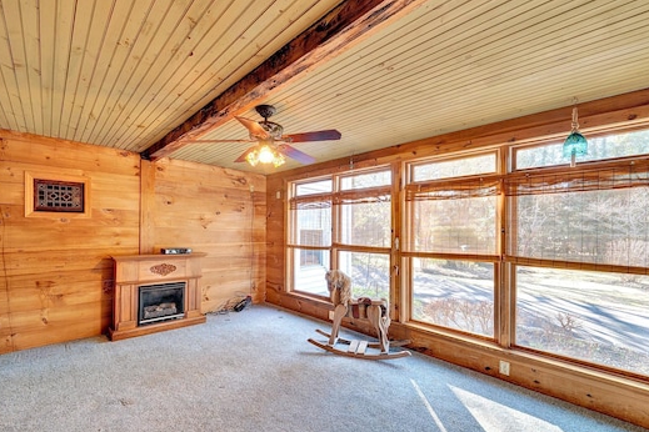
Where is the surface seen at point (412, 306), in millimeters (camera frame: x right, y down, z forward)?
(1046, 1121, 3610)

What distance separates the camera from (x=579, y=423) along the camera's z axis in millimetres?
2267

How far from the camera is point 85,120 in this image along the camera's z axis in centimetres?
272

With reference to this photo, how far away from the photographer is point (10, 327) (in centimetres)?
291

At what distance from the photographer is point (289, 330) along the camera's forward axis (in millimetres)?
3931

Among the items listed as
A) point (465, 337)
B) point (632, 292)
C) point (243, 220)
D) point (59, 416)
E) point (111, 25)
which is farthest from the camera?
point (243, 220)

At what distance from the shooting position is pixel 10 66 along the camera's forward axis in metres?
1.76

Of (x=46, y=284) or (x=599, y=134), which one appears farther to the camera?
(x=46, y=284)

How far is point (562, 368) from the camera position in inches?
101

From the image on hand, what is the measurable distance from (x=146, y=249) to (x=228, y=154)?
5.94ft

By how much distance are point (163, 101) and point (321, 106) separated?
135 cm

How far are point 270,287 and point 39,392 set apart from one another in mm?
3371

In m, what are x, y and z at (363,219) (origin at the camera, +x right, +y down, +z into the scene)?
(0.51, 0.05, 4.10)

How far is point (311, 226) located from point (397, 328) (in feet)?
6.68

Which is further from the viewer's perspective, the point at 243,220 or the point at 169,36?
the point at 243,220

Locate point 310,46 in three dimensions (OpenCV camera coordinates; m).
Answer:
(-0.08, -0.89, 1.55)

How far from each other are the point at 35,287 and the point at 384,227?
4.29 metres

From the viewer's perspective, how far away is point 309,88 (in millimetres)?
2213

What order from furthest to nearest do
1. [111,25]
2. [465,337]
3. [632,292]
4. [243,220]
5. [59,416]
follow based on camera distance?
1. [243,220]
2. [465,337]
3. [632,292]
4. [59,416]
5. [111,25]

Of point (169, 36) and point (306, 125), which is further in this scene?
point (306, 125)

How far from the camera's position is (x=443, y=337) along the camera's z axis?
3216mm

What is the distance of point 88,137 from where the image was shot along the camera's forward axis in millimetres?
3262

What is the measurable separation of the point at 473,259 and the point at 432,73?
6.49 ft
